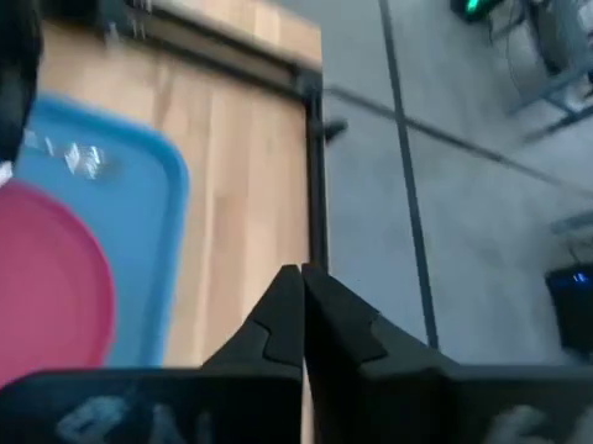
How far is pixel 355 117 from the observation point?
216.5 centimetres

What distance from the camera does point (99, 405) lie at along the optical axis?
3.3 centimetres

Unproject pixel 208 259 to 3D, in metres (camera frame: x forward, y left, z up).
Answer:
(0.482, 0.108, -0.046)

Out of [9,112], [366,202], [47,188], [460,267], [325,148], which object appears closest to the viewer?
[9,112]

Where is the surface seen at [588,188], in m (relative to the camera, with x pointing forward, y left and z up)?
(3.515, -2.404, 0.281)

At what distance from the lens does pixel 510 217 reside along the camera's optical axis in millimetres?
2724

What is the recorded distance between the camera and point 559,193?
3215 millimetres

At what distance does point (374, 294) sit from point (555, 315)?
60.69 inches

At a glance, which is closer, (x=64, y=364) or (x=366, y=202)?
(x=64, y=364)

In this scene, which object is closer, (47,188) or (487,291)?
(47,188)

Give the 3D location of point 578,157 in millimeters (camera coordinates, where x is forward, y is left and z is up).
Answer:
(3599, -2383, 551)

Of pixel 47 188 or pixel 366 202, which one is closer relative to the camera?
pixel 47 188

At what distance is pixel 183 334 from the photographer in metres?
0.437

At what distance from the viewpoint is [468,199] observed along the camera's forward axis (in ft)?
8.264

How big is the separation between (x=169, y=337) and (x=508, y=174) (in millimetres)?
2944

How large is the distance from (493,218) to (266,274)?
2.440 m

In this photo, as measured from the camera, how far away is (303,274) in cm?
9.8

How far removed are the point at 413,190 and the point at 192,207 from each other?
1.919 m

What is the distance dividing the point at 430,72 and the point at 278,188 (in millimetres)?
2496

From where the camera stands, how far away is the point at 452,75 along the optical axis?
2.848 metres

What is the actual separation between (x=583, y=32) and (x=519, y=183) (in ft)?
3.144

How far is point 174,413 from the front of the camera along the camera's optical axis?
34mm

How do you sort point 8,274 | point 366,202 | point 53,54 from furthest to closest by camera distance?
point 366,202 > point 53,54 > point 8,274
